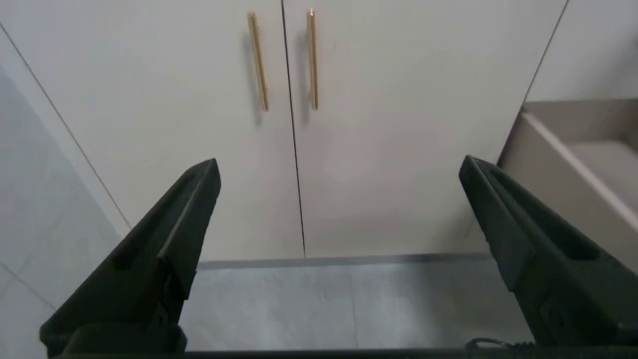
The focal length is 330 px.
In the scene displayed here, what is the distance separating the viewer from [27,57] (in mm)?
487

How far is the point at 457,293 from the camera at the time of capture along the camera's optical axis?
90.3 centimetres

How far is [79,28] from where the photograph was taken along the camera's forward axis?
1.518 ft

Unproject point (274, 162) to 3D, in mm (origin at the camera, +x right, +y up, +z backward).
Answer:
(-88, 44, -645)

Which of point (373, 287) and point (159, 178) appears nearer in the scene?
point (159, 178)

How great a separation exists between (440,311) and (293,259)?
0.434 meters

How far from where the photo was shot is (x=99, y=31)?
18.32 inches

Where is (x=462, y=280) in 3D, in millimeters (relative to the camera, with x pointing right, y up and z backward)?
(418, -282, -930)

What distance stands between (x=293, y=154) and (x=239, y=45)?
0.223 meters

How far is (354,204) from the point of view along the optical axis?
29.14 inches

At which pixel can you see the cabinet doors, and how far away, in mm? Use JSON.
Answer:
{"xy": [284, 119], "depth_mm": 578}

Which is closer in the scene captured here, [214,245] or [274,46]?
[274,46]

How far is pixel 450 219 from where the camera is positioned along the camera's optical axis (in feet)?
2.564

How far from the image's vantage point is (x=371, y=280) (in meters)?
0.942

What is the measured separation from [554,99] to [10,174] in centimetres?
92.9

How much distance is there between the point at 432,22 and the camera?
473mm

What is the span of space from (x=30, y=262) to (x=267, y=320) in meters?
0.540

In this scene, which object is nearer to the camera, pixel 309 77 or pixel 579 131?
pixel 309 77
